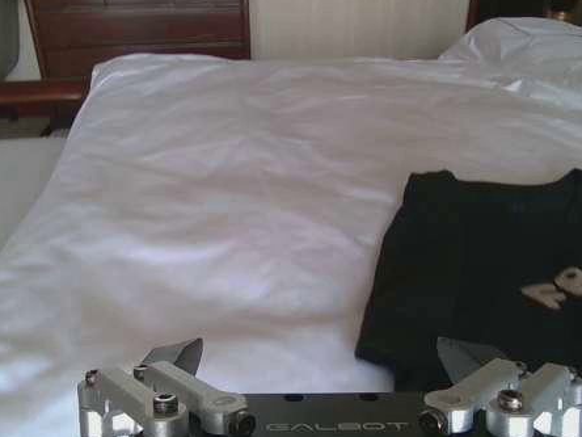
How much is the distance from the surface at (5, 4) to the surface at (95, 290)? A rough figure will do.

276 centimetres.

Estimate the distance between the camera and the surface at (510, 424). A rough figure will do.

12 centimetres.

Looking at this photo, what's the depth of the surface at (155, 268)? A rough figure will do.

49 centimetres.

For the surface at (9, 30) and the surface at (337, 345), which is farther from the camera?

The surface at (9, 30).

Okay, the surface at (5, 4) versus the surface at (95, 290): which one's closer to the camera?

The surface at (95, 290).

